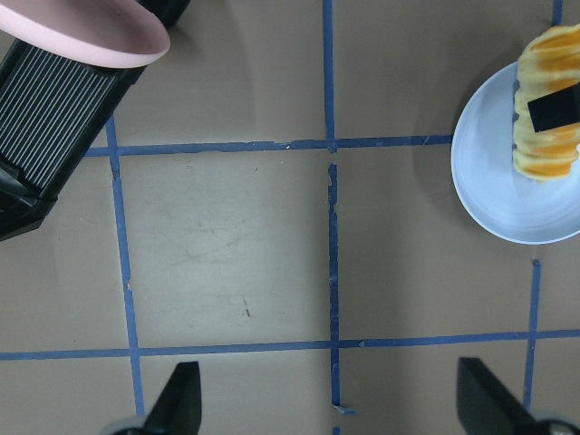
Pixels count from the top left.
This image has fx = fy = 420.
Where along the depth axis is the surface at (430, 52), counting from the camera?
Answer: Approximately 45.0 centimeters.
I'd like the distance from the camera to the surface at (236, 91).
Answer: Approximately 45.4 centimeters.
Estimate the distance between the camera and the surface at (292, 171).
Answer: Approximately 47.1 centimeters.
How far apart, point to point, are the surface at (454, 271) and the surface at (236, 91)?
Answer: Approximately 32.4 centimeters.
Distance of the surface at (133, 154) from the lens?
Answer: Approximately 46.3 centimeters.
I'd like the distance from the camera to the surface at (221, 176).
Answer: Approximately 47.0 centimeters.
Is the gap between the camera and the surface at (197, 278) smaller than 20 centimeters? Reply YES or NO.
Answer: NO.
